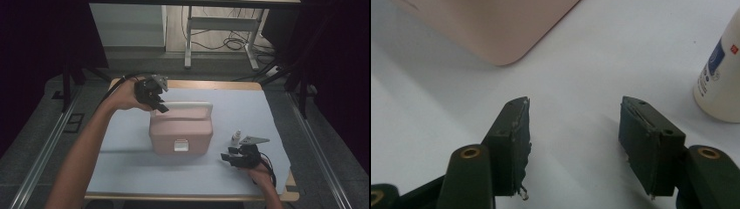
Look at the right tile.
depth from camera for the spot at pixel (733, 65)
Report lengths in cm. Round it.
8 centimetres
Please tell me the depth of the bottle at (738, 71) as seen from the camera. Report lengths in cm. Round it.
8 centimetres
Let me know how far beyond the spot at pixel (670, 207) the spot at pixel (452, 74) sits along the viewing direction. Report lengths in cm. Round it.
7 centimetres
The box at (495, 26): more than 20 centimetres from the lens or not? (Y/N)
N
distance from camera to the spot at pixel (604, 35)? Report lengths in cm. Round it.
15 centimetres
